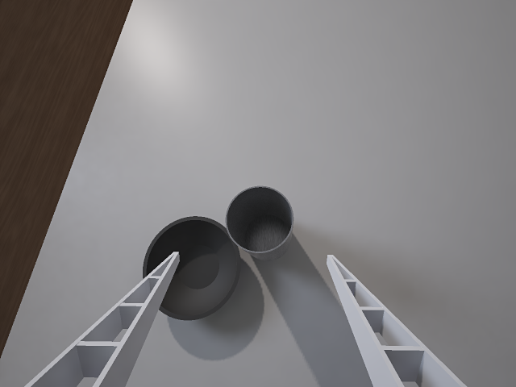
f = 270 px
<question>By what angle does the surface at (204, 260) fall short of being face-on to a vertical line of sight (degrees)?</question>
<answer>0</answer>
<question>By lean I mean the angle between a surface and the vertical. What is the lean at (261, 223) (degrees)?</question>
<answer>90</answer>
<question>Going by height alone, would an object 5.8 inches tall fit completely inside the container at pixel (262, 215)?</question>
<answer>no</answer>
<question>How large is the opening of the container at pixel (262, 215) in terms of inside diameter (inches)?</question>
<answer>2.0</answer>
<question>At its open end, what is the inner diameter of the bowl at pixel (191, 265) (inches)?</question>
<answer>3.5</answer>
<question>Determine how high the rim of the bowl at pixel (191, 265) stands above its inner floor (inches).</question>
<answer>0.9</answer>
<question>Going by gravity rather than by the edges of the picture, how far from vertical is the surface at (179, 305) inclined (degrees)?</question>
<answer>42</answer>
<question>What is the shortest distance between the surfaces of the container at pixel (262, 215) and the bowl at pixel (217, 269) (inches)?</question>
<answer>0.2</answer>
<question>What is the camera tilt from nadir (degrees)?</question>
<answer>19</answer>
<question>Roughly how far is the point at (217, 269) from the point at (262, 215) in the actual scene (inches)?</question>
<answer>2.9</answer>
